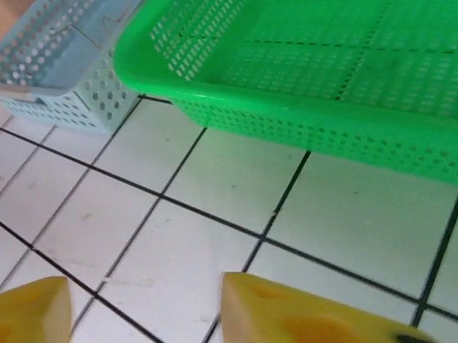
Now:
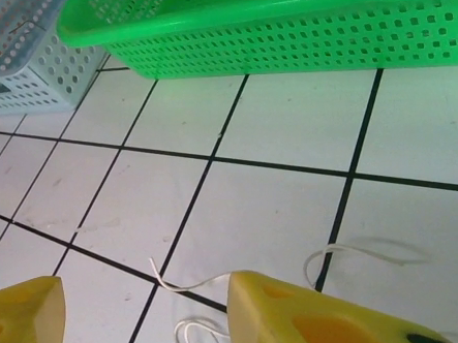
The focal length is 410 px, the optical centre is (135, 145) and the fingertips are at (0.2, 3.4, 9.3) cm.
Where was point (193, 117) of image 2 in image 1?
[245, 183]
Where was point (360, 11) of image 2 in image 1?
out of view
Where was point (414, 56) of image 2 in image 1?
out of view
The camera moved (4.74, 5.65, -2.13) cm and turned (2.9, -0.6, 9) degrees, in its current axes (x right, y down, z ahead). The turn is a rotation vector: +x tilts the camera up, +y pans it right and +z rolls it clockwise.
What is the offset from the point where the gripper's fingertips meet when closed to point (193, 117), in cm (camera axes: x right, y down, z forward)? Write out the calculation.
In image 1: (245, 183)
Lens distortion: small
Corrected for the turn = (245, 183) rotated by (-2.9, 0.6, -9) degrees = (256, 186)
Shift in y = 186 - 117 = 69 px
Pixels from centre = 186 - 145 = 41 px
Depth = (focal length · move down - pixels from centre · move ahead) / shift = (410 · 5.65 - 41 · (-2.13)) / 69 = (2316.5 - (-87.33)) / 69 = 2403.83 / 69 = 34.8 cm
Right of the camera = (x - centre x) · depth / focal length = (193 - 135) · 34.8 / 410 = 4.9 cm
Down from the camera = (y - centre y) · depth / focal length = (117 - 145) · 34.8 / 410 = -2.4 cm
Offset = (right, down, depth) - fingertips = (4.9, -2.4, 34.8) - (0.2, 3.4, 9.3) = (4.7, -5.8, 25.5) cm
Would the fingertips close on that exact spot? no
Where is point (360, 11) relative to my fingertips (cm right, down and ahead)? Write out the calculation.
In image 1: out of view, so can't triangulate
Depth by eye ≈ 21.7 cm
Right of the camera ≈ 12.1 cm
Down from the camera ≈ -7.2 cm
Offset = (right, down, depth) - fingertips = (12.1, -7.2, 21.7) - (0.2, 3.4, 9.3) = (11.9, -10.6, 12.4) cm
Would the fingertips close on that exact spot? no
